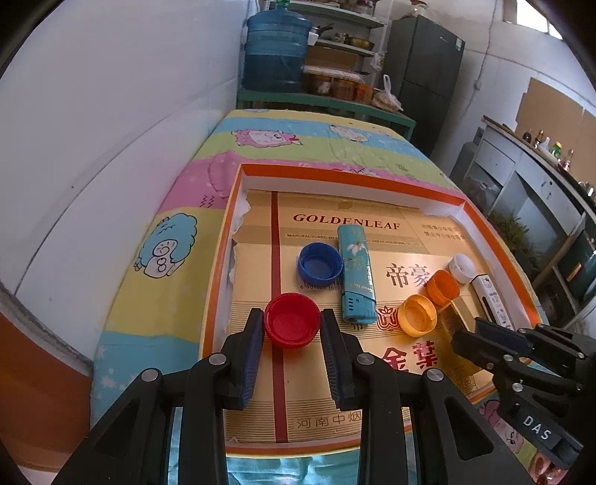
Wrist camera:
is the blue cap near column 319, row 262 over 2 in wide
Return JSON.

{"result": false}

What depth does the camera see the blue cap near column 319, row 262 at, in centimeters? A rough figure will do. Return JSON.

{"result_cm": 16}

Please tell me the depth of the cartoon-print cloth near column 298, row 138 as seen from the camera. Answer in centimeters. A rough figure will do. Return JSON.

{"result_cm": 38}

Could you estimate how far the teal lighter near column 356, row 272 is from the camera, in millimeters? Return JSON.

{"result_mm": 157}

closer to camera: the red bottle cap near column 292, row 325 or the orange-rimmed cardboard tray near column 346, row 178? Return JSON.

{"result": "red bottle cap"}

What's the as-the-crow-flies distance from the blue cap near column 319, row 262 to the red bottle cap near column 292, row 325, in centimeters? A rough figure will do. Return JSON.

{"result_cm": 6}

